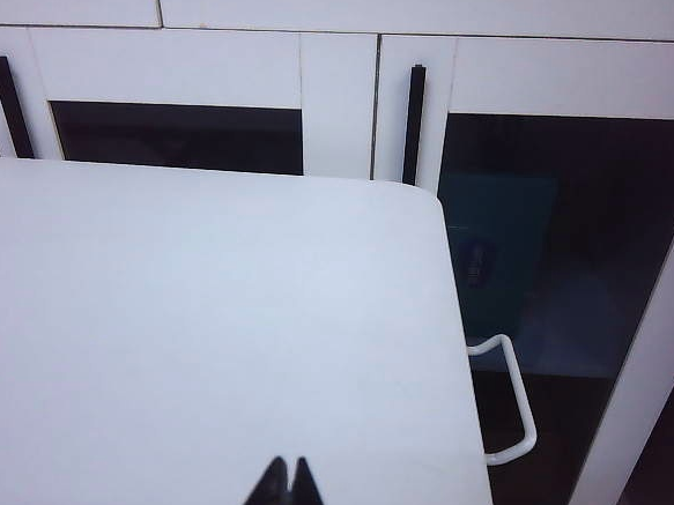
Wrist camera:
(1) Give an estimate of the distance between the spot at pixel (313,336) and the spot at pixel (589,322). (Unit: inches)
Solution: 19.5
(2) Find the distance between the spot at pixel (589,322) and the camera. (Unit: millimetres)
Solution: 662
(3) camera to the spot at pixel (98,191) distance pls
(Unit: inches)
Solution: 17.9
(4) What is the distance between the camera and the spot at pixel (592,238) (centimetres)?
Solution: 59.7
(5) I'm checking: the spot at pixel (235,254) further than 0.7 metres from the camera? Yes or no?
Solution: No.
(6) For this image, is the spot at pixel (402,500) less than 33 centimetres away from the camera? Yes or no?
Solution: Yes.
